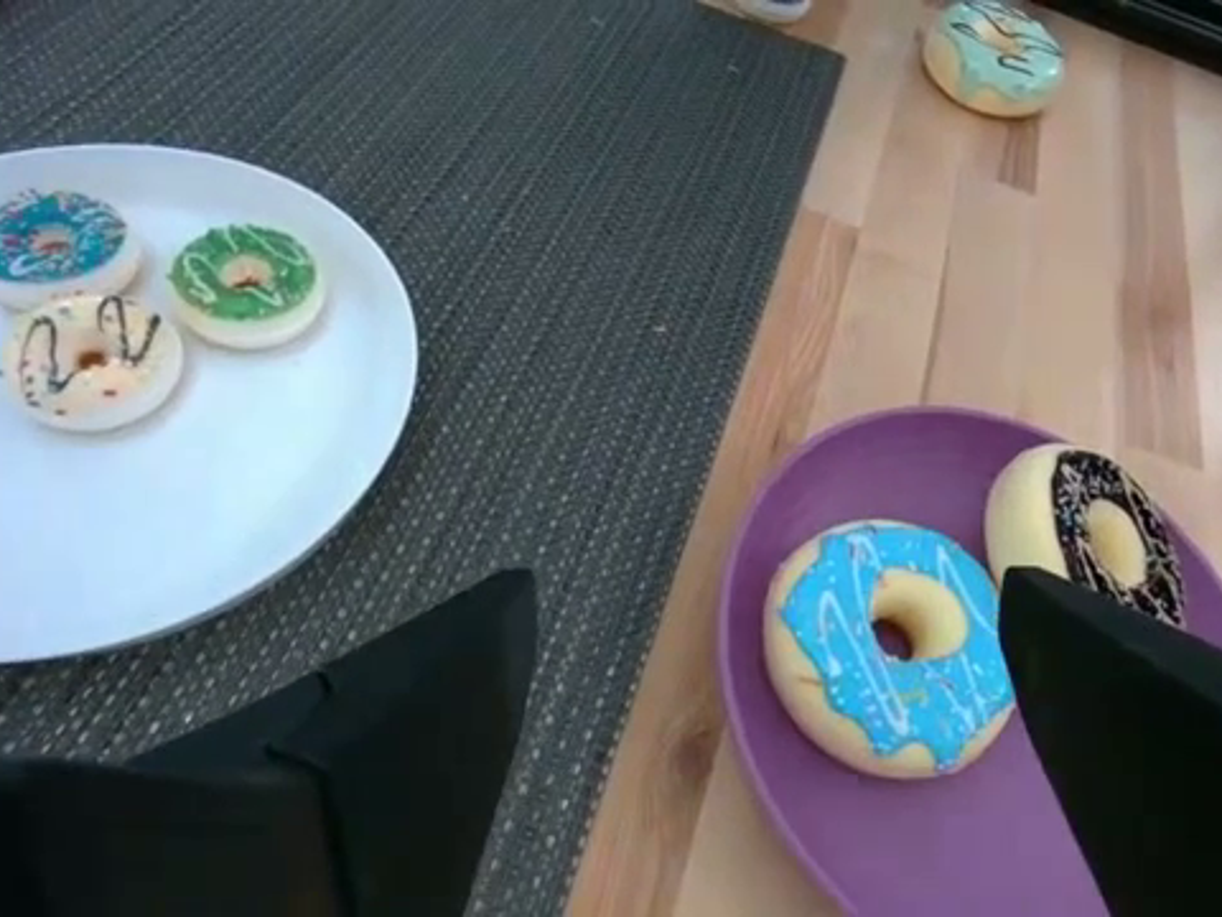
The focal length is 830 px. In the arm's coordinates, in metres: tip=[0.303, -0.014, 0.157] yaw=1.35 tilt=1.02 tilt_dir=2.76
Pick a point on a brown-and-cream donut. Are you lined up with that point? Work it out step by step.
Brown-and-cream donut: pixel (1083, 533)
Going straight down, the gripper lands at: (605, 864)
Gap right in the picture ≈ 0.142 m
Gap up in the picture ≈ 0.093 m
Picture right, in the arm's axes = (cos(yaw), sin(yaw)) = (cos(1.35), sin(1.35)) = (0.219, 0.976)
Picture up, in the arm's axes = (-sin(yaw), cos(yaw)) = (-0.976, 0.219)
Move = gap right * picture right + gap up * picture up = 0.142 * (0.219, 0.976) + 0.093 * (-0.976, 0.219) = (-0.060, 0.159) m
Goal = tip + move = (0.303, -0.014) + (-0.060, 0.159) = (0.243, 0.145) m
Length of the move = sqrt((-0.060)^2 + 0.159^2) = 0.170 m
Lined up (within 0.02 m)? 0.170 >= 0.02, so no
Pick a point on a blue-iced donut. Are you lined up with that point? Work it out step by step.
Blue-iced donut: pixel (892, 645)
Going straight down, the gripper lands at: (605, 864)
Gap right in the picture ≈ 0.085 m
Gap up in the picture ≈ 0.063 m
Picture right, in the arm's axes = (cos(yaw), sin(yaw)) = (cos(1.35), sin(1.35)) = (0.219, 0.976)
Picture up, in the arm's axes = (-sin(yaw), cos(yaw)) = (-0.976, 0.219)
Move = gap right * picture right + gap up * picture up = 0.085 * (0.219, 0.976) + 0.063 * (-0.976, 0.219) = (-0.043, 0.097) m
Goal = tip + move = (0.303, -0.014) + (-0.043, 0.097) = (0.260, 0.083) m
Length of the move = sqrt((-0.043)^2 + 0.097^2) = 0.106 m
Lined up (within 0.02 m)? 0.106 >= 0.02, so no
